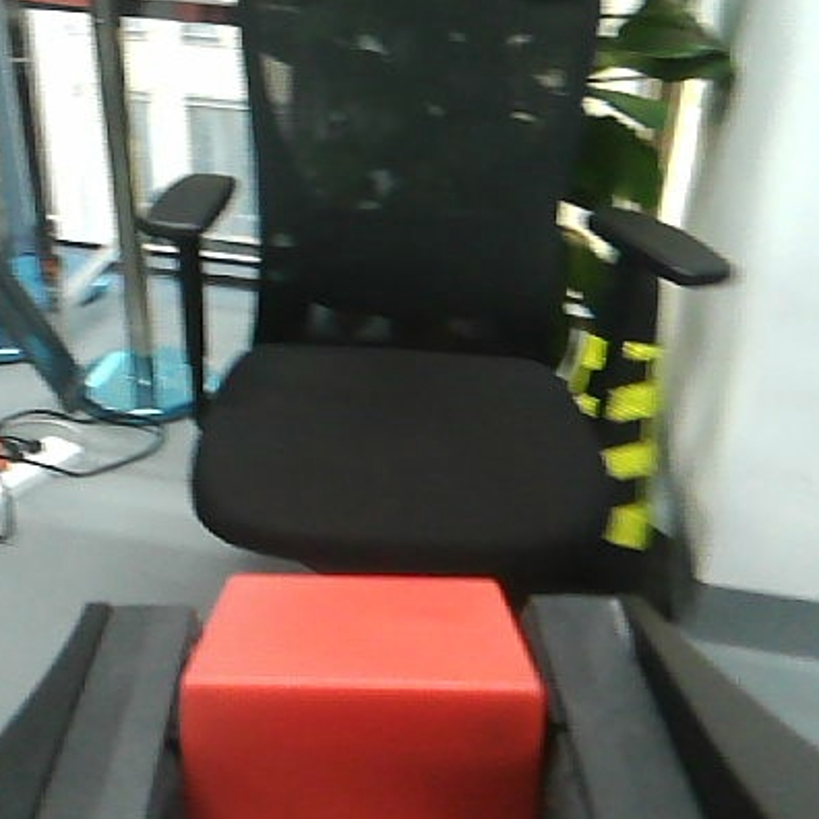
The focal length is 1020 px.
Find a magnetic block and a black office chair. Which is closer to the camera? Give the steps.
Magnetic block: pixel (360, 745), depth ≈ 8.9 cm
Black office chair: pixel (402, 300), depth ≈ 154.0 cm
Depths: 8.9 < 154.0
Answer: magnetic block
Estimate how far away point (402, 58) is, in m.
1.410
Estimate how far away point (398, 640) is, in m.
0.095
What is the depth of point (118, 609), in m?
0.103
